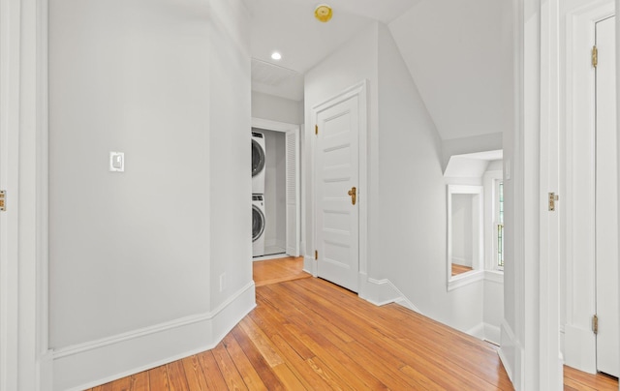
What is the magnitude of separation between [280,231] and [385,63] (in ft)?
11.1

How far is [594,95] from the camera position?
1522 millimetres

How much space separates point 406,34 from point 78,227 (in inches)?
113

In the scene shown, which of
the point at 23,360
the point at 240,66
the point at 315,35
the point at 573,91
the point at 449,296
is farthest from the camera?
the point at 449,296

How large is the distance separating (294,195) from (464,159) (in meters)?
2.52

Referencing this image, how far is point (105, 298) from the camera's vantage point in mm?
1390

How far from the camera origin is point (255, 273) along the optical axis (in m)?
3.39

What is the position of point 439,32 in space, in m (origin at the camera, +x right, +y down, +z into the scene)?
(1.11, -1.40, 2.31)

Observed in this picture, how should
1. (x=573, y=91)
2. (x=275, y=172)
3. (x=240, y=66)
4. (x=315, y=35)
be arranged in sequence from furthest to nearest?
(x=275, y=172)
(x=315, y=35)
(x=240, y=66)
(x=573, y=91)

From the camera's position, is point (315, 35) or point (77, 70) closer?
point (77, 70)

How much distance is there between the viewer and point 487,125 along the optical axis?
100 inches

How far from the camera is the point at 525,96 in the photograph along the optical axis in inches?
48.9

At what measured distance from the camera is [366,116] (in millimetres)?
2543

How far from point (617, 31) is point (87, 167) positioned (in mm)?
2006

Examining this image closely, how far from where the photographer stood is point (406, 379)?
1.39 metres

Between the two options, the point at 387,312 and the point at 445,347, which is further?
the point at 387,312

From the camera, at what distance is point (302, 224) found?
14.0ft

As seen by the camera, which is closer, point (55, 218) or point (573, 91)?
point (55, 218)

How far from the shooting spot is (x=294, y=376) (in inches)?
55.7

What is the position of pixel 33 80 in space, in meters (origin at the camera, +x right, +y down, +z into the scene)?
(-1.22, -0.50, 1.18)

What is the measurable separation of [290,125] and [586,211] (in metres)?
3.62

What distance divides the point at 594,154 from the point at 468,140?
4.35 ft

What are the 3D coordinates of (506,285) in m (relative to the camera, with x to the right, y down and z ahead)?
(1.16, 0.54, 1.59)
